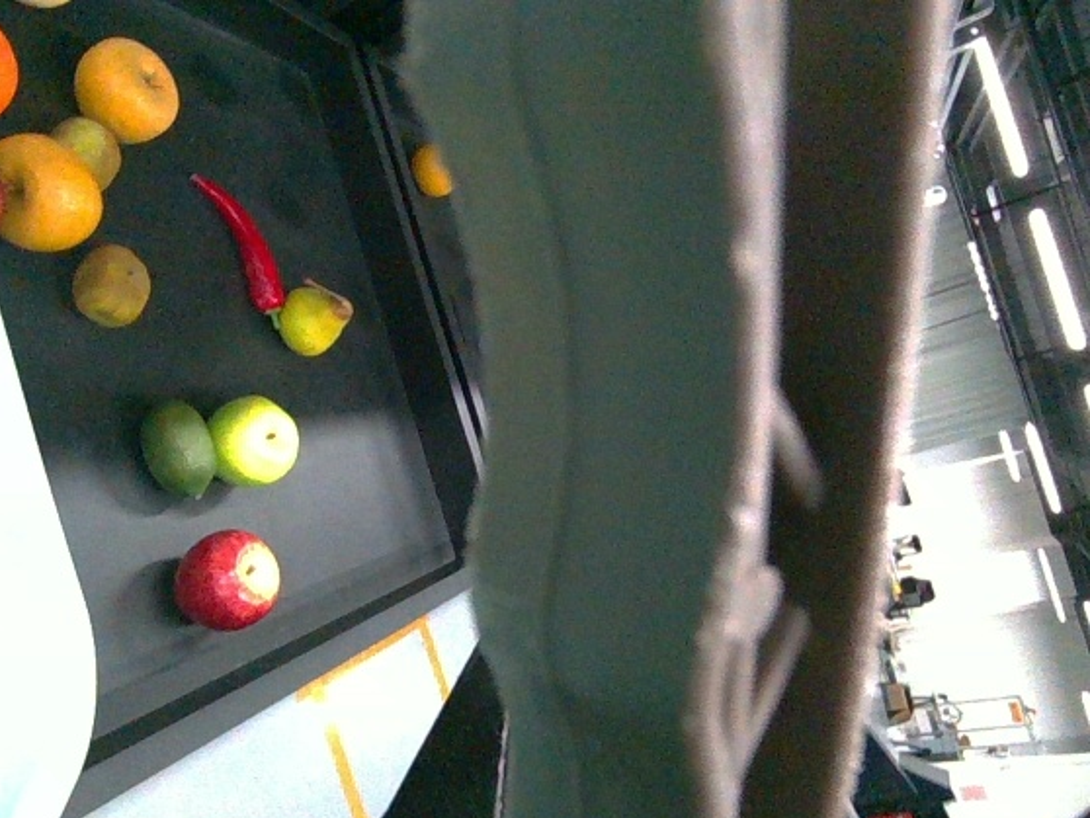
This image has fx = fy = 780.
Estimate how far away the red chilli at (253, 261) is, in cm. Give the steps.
Actual size ≈ 13.5 cm
Endpoints: (214, 183), (277, 308)
Size in the image = √((277 − 214)² + (308 − 183)²) = 140 px
Distance from the camera = focal length × actual size / size in the image = 780 × 13.5 / 140 = 75.2 cm
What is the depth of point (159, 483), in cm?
62.5
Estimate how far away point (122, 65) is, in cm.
63.0
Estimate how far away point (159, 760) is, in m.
0.538
